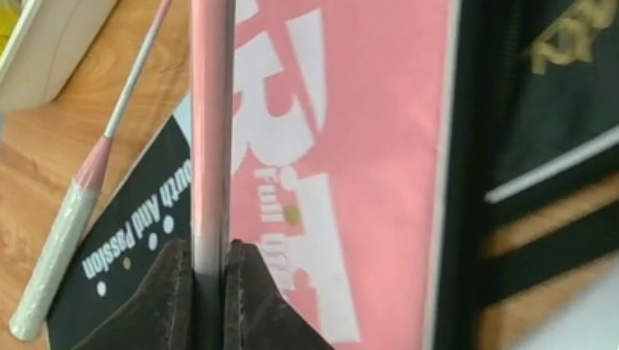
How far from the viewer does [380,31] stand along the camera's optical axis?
1.033 feet

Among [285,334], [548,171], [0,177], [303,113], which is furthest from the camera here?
[0,177]

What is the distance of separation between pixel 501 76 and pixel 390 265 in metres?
0.093

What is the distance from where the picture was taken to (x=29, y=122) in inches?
25.82

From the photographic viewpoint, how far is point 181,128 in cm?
44.1

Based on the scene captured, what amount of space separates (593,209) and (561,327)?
0.066m

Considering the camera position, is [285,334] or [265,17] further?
[265,17]

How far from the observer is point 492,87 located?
0.932 feet

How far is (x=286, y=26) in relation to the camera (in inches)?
14.16

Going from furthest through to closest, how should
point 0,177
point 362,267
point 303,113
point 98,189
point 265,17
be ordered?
point 0,177, point 98,189, point 265,17, point 303,113, point 362,267

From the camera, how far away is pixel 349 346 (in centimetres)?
32.1

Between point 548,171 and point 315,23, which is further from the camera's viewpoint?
point 315,23

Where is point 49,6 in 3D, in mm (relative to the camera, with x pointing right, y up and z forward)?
(-205, 133, 490)

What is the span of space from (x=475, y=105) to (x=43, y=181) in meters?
0.473

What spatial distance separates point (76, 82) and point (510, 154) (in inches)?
17.10

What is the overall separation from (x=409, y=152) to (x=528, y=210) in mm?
53

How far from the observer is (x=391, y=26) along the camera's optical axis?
12.26 inches

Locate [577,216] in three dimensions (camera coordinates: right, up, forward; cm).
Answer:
(10.3, -1.6, 27.2)

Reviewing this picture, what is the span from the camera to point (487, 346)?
290 mm

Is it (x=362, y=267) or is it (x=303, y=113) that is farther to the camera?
(x=303, y=113)

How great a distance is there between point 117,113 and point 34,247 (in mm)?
241

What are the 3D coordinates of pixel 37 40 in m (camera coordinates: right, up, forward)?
(-0.226, 0.112, 0.515)

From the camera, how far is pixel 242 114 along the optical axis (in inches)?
14.72
